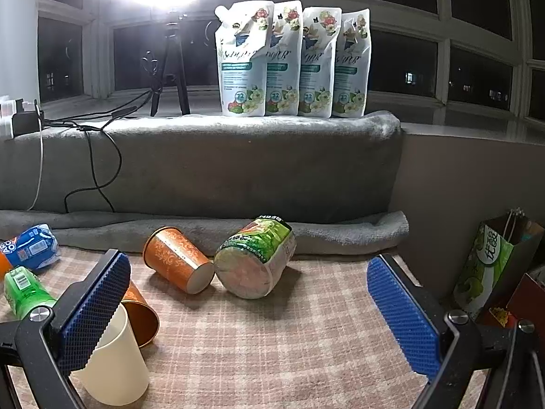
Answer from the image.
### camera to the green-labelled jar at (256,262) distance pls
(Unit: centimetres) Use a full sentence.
The estimated depth of the green-labelled jar at (256,262) from the camera is 31.6 cm.

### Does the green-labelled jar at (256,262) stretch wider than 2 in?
Yes

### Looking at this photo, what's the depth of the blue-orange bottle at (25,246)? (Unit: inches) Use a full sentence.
The camera sees the blue-orange bottle at (25,246) at a depth of 13.0 in.

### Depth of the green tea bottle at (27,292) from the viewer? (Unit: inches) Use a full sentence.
The green tea bottle at (27,292) has a depth from the camera of 9.5 in.

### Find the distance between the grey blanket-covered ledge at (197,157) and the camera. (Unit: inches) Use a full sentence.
Measured from the camera, the grey blanket-covered ledge at (197,157) is 16.9 in away.

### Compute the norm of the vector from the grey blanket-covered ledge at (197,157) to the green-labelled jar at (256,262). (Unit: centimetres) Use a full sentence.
The estimated distance from the green-labelled jar at (256,262) to the grey blanket-covered ledge at (197,157) is 18.8 cm.

